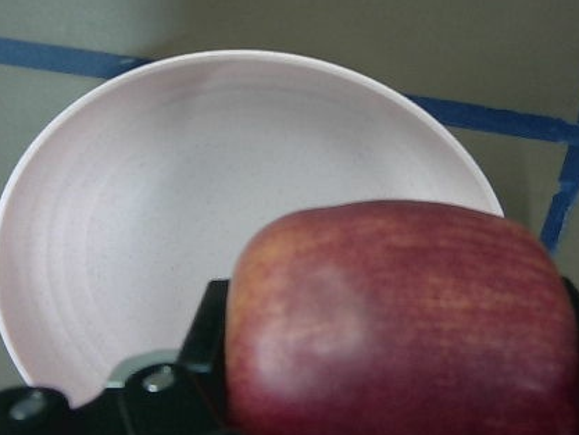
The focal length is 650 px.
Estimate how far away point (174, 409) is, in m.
0.10
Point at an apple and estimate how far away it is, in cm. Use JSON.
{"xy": [401, 346], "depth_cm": 10.8}
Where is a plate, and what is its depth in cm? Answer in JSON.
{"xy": [136, 200], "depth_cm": 25.3}
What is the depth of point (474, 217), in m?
0.13
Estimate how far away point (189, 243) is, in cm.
26.1
